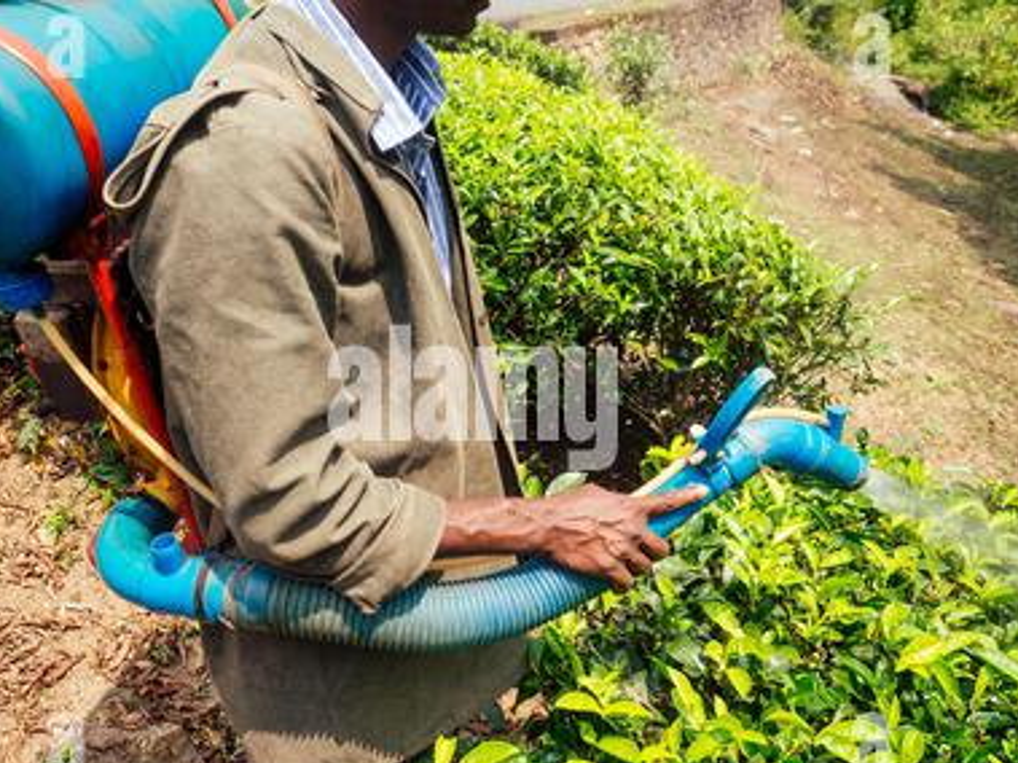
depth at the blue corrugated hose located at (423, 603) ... 113.1 cm
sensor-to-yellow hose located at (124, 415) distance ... 115.4 cm
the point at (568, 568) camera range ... 115.0 cm
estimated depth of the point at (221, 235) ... 94.7 cm
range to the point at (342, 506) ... 104.5 cm
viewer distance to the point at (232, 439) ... 99.5 cm
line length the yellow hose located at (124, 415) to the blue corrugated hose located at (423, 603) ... 34.5 cm
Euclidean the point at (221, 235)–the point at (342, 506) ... 26.0 cm
